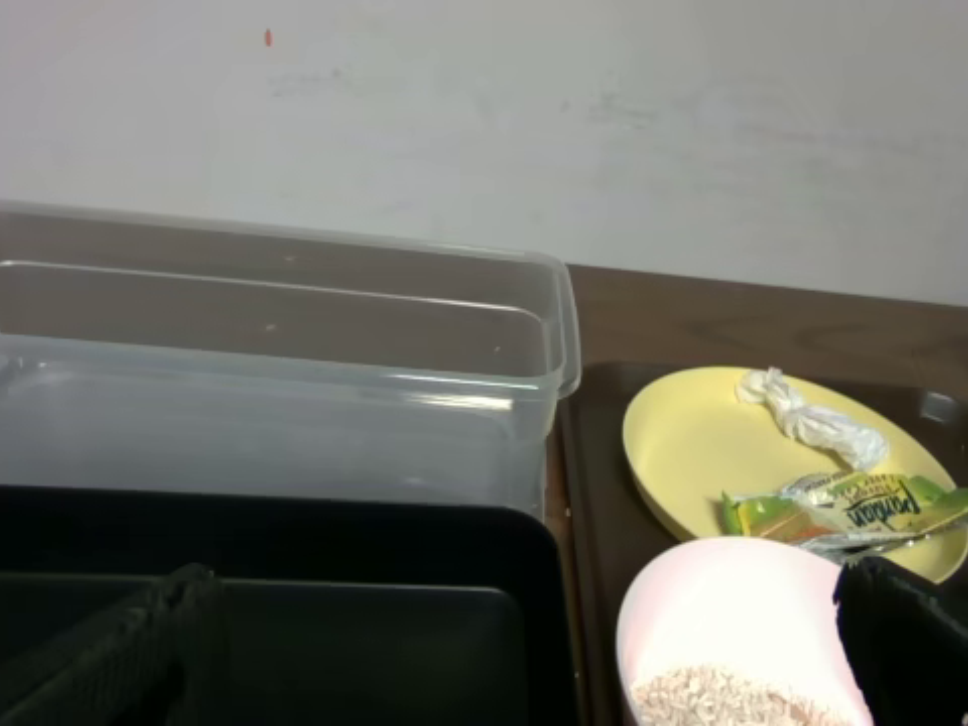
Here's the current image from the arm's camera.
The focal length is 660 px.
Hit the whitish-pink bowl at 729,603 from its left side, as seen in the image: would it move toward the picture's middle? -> no
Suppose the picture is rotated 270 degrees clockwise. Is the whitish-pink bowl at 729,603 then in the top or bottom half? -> top
